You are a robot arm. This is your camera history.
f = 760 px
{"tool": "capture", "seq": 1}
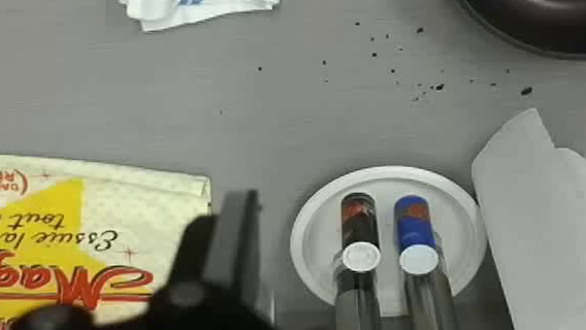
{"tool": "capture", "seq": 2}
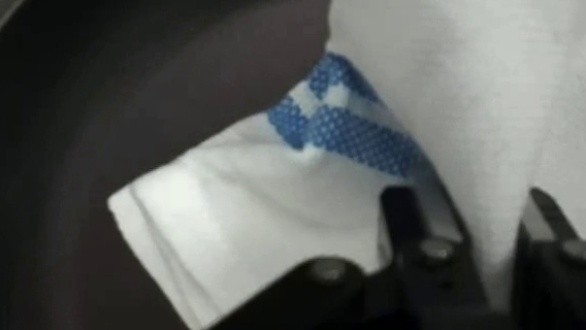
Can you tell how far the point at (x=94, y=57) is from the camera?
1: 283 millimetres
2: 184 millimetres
1
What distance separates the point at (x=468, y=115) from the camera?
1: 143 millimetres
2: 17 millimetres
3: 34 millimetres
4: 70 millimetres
1
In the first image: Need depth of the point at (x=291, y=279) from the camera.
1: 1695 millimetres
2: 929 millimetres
2
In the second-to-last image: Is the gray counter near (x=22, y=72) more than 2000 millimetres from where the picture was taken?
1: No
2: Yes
1
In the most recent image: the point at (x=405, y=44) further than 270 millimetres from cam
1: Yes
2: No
2
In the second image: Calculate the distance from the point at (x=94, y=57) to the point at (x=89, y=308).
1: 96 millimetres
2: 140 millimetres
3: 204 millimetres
1
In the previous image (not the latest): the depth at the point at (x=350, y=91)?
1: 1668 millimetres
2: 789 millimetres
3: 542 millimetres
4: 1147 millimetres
2
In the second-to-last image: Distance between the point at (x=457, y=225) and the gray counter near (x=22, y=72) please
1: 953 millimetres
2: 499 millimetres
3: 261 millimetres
2
